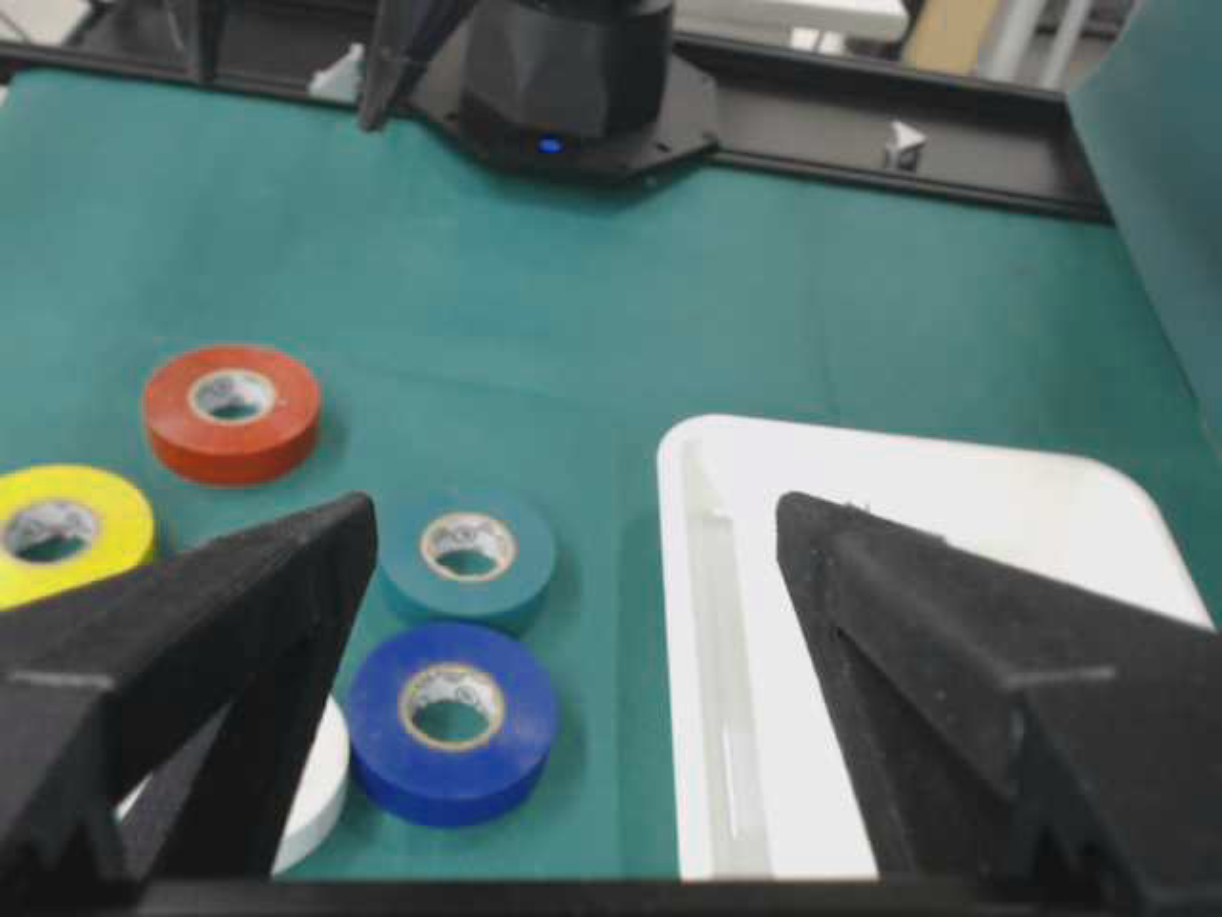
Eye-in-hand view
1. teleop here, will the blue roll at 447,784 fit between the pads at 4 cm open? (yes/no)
no
